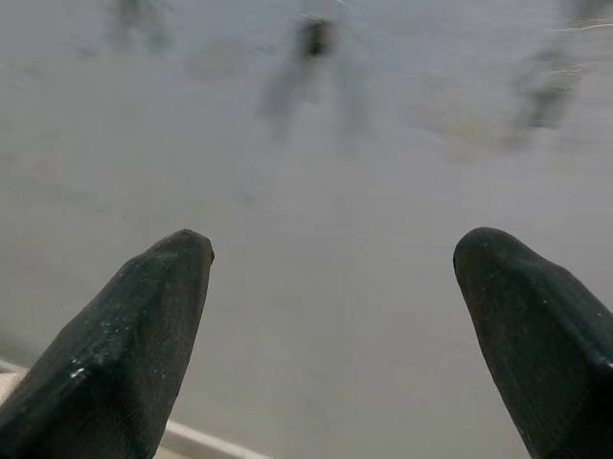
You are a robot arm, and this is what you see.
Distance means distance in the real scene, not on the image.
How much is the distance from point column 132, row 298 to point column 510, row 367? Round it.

about 7 cm

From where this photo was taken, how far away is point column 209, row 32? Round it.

about 43 cm

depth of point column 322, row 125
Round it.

about 44 cm

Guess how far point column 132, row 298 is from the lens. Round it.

about 7 cm

